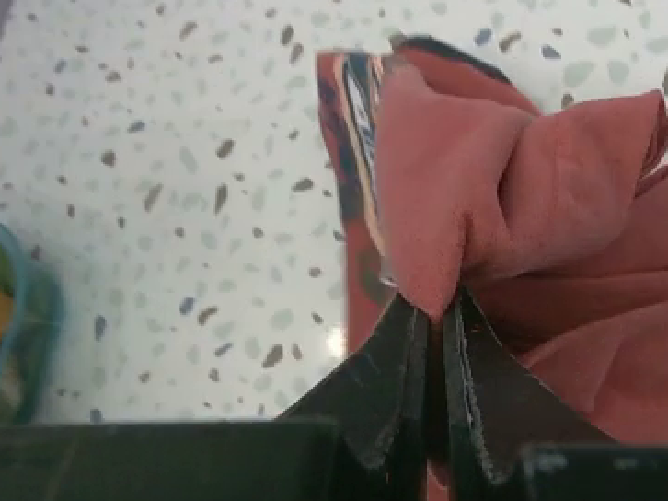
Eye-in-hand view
Estimate how far from the lens the bin at x=26, y=286 is. (in cm) Round it. Tell me briefly. Roughly 61 centimetres from the viewpoint.
Compute the depth of the point at x=194, y=487 in camera coordinates. (in cm) Round it. Answer in a sentence. The depth is 3 centimetres.
Calculate the distance from the bin at x=26, y=286 to the point at x=427, y=317. (in cm) Round it. Tell me briefly. Around 55 centimetres, point to point.
Depth of the point at x=530, y=236 from the viewer (cm)? Round it. Answer in a sentence. The point at x=530, y=236 sits about 15 centimetres away.
Assess if the point at x=345, y=179 is at a larger distance from the camera than the point at x=427, y=317. Write 1 for yes and 0 for no. 1
